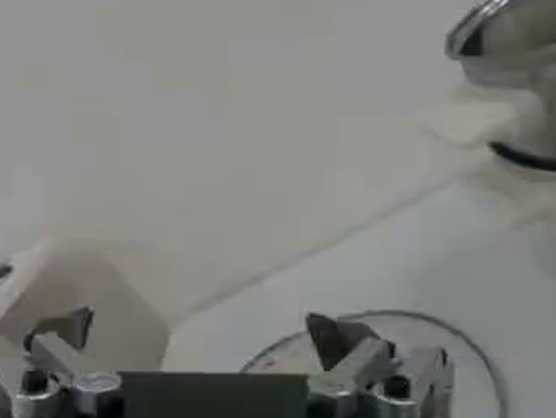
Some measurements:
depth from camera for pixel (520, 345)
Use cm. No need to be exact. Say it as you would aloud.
forty-six centimetres
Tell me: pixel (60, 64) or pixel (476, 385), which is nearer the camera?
pixel (476, 385)
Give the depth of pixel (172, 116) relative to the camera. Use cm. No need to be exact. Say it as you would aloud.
seventy centimetres
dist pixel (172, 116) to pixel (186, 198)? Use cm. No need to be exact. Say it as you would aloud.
eleven centimetres
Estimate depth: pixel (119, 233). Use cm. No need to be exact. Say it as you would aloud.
seventy-five centimetres
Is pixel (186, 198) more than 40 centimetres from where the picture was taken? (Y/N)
Y
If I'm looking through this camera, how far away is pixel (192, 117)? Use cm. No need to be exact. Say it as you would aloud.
seventy centimetres
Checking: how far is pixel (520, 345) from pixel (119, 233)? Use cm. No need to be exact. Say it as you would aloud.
fifty centimetres
